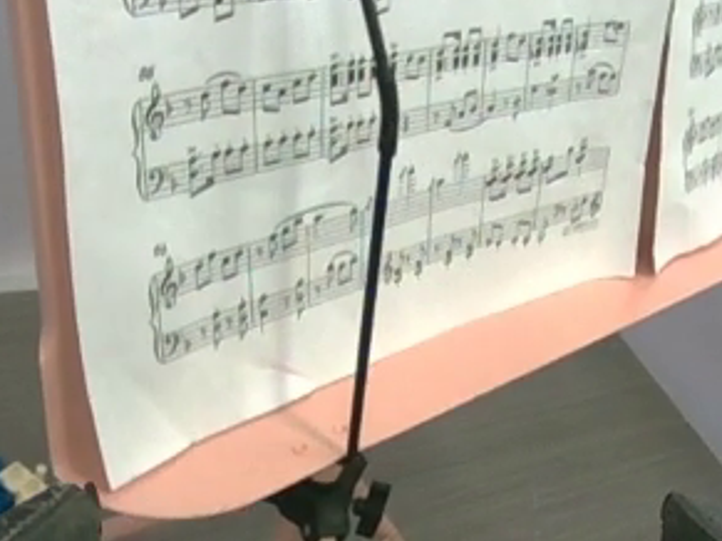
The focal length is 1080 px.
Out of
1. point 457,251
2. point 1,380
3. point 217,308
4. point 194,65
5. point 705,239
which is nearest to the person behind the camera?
point 194,65

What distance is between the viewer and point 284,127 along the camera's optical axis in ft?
0.850

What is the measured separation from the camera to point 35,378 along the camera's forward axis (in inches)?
33.90

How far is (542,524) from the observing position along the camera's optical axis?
3.007 ft

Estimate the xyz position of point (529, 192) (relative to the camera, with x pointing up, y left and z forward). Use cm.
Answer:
(2.4, -5.2, 33.2)

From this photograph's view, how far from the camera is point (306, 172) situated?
0.881ft

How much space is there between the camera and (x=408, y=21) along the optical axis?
27.7cm

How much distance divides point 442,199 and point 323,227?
4.5cm

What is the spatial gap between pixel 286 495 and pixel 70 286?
313 millimetres

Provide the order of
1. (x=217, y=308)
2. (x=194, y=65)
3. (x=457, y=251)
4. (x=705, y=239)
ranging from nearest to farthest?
(x=194, y=65), (x=217, y=308), (x=457, y=251), (x=705, y=239)

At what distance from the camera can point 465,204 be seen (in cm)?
31.5

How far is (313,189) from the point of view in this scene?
27.2 centimetres

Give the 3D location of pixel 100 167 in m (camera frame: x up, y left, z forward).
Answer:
(0.021, 0.054, 0.227)

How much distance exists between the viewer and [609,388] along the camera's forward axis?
3.561 feet

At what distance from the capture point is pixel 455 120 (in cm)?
30.1

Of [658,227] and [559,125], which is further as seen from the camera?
[658,227]

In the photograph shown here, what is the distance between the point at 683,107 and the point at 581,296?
0.242 feet

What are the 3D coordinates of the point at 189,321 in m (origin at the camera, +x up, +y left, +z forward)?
(-0.012, 0.041, 0.257)

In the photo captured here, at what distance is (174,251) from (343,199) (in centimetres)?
5.2

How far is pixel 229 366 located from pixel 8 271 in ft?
2.362

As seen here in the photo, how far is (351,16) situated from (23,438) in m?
0.635

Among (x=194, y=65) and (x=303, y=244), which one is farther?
(x=303, y=244)
